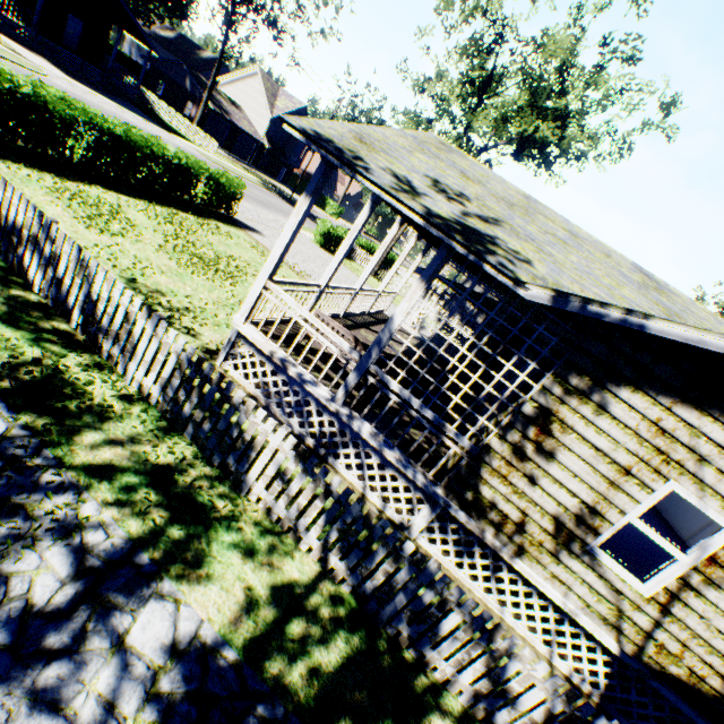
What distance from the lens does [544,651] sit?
240 inches

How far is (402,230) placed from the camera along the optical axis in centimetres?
2998

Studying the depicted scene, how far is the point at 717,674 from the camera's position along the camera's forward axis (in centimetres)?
522

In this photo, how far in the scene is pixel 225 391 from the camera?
497 cm

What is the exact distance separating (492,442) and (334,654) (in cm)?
357

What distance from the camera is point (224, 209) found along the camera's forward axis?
17344 mm

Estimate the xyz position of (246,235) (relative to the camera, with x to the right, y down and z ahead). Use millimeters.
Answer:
(-5580, -6070, 17422)

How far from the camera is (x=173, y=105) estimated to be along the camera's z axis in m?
43.8

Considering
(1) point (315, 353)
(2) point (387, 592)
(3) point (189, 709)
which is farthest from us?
(1) point (315, 353)

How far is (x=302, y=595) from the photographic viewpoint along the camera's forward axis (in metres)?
4.49

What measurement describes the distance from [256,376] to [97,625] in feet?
16.9

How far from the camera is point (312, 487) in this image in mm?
4730

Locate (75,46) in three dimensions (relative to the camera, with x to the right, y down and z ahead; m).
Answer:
(-23.78, -26.12, 30.02)

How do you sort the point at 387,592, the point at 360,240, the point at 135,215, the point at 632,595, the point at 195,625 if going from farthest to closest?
the point at 360,240
the point at 135,215
the point at 632,595
the point at 387,592
the point at 195,625

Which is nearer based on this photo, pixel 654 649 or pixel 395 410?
pixel 654 649

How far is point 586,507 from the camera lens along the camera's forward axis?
5469mm

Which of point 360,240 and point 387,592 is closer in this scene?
point 387,592

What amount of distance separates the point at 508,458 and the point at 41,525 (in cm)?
587

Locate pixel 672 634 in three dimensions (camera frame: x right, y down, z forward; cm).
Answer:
(458, 401, 534)

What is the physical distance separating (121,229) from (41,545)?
9113 mm

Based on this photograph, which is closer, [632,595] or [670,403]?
[670,403]

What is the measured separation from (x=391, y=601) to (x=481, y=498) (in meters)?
2.25

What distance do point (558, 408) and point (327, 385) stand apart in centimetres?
406
